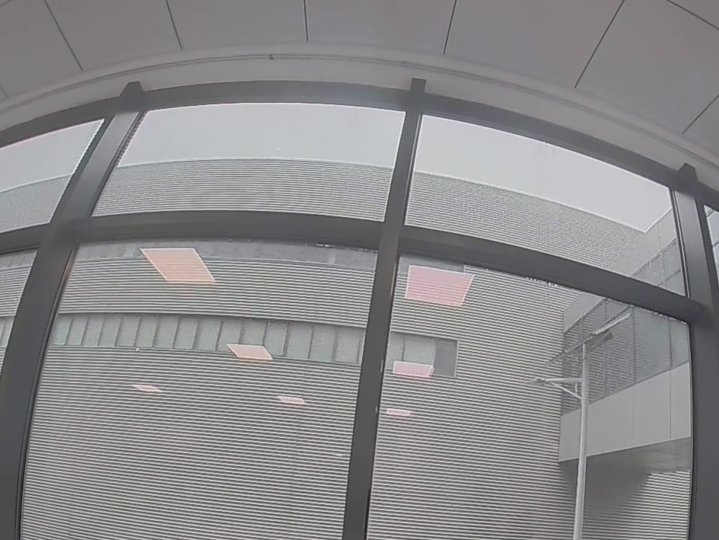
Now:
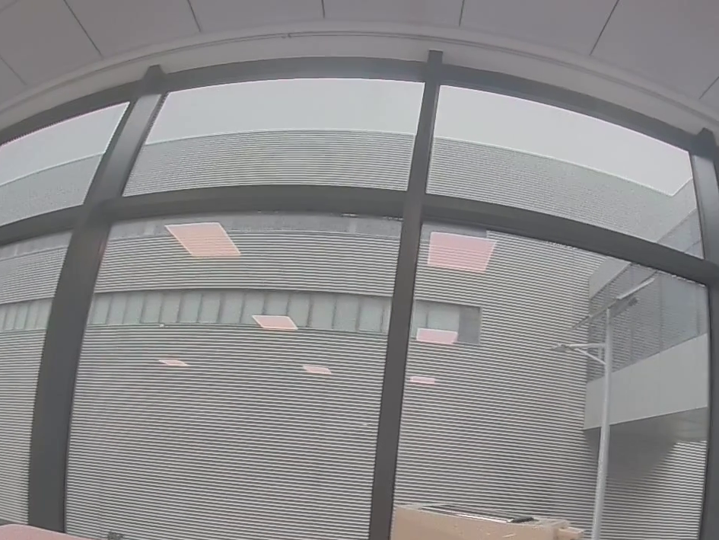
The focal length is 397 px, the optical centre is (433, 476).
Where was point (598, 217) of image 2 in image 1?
[580, 251]
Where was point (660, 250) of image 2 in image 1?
[636, 285]
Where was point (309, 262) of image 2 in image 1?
[279, 293]
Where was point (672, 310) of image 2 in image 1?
[646, 344]
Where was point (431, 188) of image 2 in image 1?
[408, 220]
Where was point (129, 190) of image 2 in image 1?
[100, 211]
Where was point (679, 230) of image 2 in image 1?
[650, 266]
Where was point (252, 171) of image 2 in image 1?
[224, 196]
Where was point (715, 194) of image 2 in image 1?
[697, 230]
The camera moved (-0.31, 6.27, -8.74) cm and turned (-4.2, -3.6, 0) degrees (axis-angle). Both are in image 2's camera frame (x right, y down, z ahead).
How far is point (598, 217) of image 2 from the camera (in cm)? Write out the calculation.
In image 1: (580, 251)
Lens distortion: too large to triangulate
Estimated depth: about 149.5 cm
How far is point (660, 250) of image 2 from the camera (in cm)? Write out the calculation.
In image 1: (636, 285)
Lens distortion: too large to triangulate
Estimated depth: about 149.2 cm
